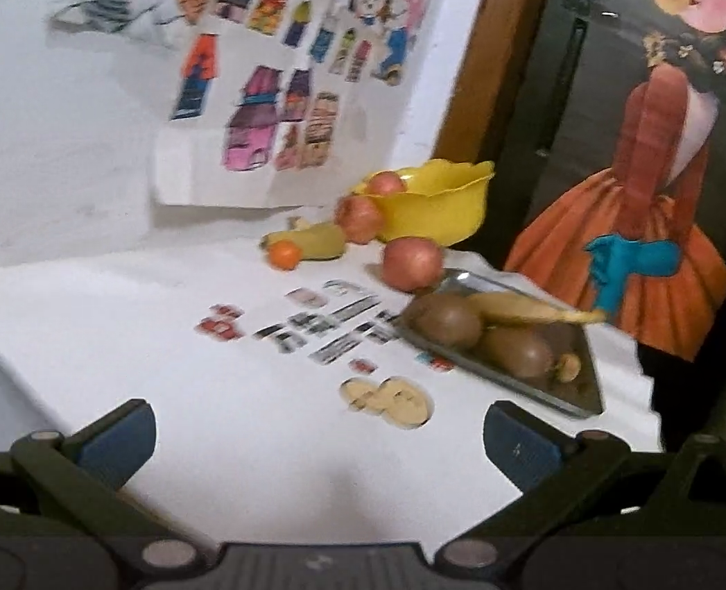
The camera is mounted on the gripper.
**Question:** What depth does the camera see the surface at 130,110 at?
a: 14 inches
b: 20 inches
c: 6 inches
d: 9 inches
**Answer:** a

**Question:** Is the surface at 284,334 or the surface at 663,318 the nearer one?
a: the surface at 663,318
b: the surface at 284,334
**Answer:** b

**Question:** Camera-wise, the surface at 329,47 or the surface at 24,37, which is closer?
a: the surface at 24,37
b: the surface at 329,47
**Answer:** a

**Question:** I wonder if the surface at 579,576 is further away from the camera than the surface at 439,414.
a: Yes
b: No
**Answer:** b

